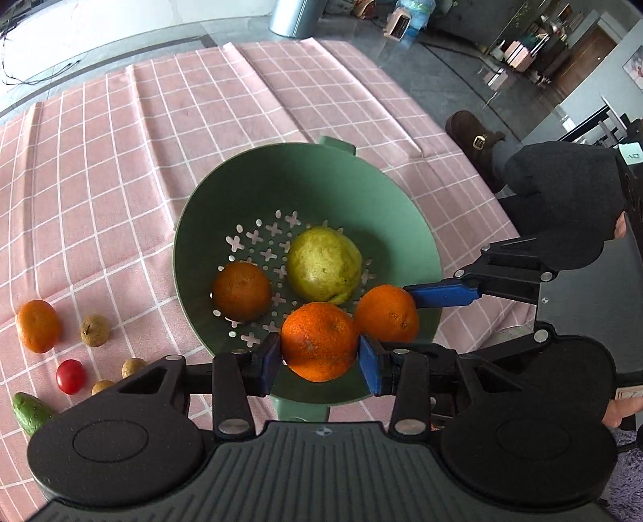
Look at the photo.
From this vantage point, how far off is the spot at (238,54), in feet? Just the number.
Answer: 1.2
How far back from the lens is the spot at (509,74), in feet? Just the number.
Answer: 8.0
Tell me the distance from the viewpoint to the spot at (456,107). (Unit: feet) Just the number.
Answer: 4.5
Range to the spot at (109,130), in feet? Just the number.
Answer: 0.9
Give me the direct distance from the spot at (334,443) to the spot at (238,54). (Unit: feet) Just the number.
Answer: 1.7
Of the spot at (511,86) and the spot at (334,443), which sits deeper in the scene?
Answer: spot at (511,86)
